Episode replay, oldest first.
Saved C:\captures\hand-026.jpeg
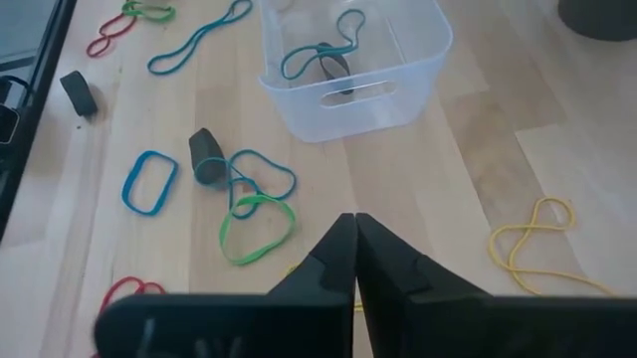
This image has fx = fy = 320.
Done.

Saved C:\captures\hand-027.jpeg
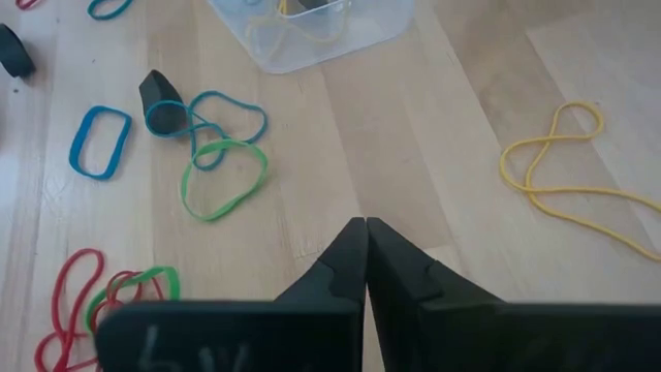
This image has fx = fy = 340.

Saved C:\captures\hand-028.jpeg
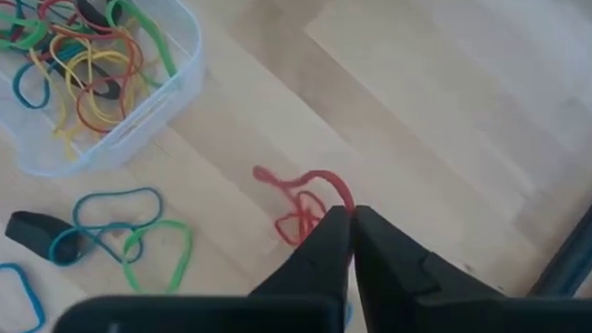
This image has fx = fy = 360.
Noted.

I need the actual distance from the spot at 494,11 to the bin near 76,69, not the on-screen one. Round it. Around 0.37 meters, point to point.
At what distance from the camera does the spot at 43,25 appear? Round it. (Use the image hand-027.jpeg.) Its depth is about 0.33 meters.
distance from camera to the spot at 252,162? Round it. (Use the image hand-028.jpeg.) 0.30 meters.
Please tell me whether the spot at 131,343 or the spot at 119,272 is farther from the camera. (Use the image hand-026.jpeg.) The spot at 119,272 is more distant.
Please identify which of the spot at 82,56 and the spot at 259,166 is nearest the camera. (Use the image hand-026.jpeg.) Should be the spot at 259,166.
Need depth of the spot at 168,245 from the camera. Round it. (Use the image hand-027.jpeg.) Approximately 0.22 meters.
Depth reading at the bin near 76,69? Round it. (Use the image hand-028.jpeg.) The depth is 0.28 meters.
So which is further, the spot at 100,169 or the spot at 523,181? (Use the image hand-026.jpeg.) The spot at 100,169 is deeper.
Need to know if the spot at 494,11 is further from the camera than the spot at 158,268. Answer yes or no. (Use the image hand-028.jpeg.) Yes.
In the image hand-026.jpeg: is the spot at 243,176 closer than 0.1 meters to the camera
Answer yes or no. No.
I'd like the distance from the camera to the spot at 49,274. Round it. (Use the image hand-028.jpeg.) 0.28 meters or so.
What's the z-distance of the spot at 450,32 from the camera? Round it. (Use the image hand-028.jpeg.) 0.33 meters from the camera.
